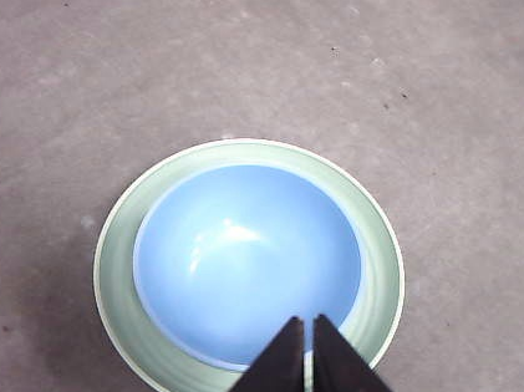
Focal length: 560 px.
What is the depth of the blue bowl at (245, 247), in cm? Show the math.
Actual size: about 14.3 cm
Edge pixels: (143, 307), (344, 214)
Size in pixels = sqrt((344 - 143)^2 + (307 - 214)^2) = 221 px
Distance = focal length * actual size / size in pixels = 560 * 14.3 / 221 = 36.2 cm
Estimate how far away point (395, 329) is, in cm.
39.0
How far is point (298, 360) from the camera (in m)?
0.102
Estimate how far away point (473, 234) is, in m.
0.444
